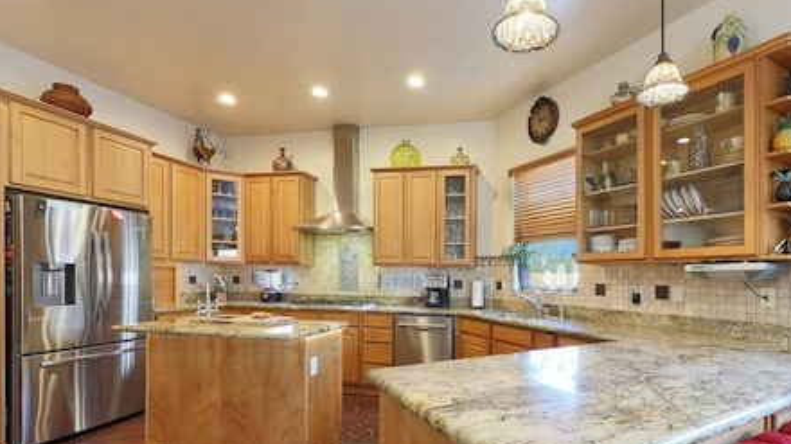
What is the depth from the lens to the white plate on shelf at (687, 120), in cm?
244.7
